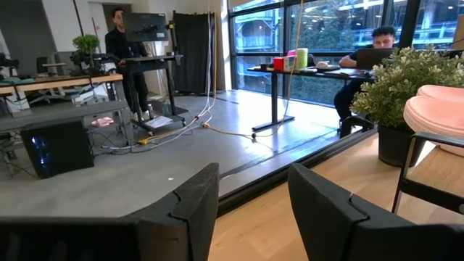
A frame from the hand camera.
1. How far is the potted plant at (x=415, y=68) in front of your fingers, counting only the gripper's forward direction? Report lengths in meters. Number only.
0.312
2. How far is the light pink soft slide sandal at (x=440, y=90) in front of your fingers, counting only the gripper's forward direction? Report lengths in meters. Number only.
0.206
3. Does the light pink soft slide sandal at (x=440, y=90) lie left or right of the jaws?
right
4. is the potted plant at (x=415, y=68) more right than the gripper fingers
Yes.
